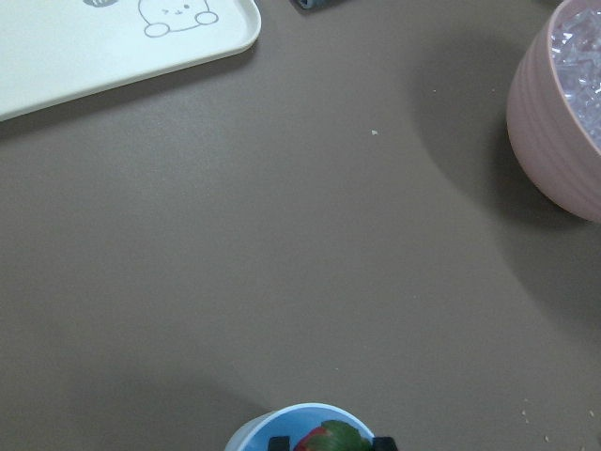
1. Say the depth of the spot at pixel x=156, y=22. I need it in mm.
Around 328 millimetres.
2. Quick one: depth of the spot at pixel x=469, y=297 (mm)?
Around 332 millimetres.
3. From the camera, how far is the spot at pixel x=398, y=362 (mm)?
Around 298 millimetres.
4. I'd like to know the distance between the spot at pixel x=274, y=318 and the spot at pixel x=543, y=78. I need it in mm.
Around 254 millimetres.
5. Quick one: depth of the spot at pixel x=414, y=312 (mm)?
Around 314 millimetres.
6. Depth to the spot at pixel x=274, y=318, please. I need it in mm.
Around 283 millimetres.
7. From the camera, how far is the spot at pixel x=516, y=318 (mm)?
Around 339 millimetres.
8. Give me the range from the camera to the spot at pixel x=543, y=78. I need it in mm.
Around 312 millimetres.
